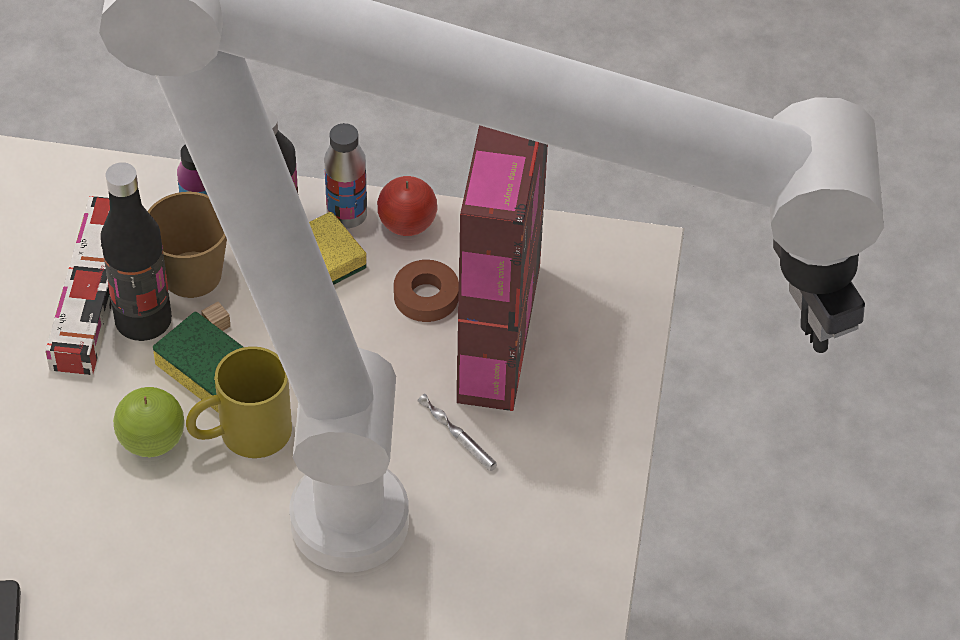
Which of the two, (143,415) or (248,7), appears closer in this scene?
(248,7)

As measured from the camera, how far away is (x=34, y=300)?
8.168 ft

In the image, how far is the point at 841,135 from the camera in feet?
6.079

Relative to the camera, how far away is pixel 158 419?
2327 mm

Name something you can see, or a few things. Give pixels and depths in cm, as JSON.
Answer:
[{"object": "box", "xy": [82, 299], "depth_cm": 244.6}, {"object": "mug", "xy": [248, 404], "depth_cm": 230.1}]

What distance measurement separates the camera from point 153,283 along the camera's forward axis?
94.34 inches

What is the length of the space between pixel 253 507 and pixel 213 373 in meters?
0.152

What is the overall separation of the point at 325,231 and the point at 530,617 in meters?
0.506

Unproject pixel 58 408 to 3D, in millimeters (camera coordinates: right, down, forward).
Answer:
(-431, 90, 2406)

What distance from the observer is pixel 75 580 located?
2.283m

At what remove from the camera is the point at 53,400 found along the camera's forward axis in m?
2.412

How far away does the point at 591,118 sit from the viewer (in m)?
1.800

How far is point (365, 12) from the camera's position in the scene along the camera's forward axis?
5.774ft

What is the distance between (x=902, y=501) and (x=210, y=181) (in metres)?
1.604

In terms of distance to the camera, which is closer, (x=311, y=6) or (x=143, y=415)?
(x=311, y=6)

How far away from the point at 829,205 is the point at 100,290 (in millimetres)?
912

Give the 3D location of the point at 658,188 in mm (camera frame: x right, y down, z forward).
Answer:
(270, -199, 3561)

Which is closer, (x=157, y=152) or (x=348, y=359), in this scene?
(x=348, y=359)
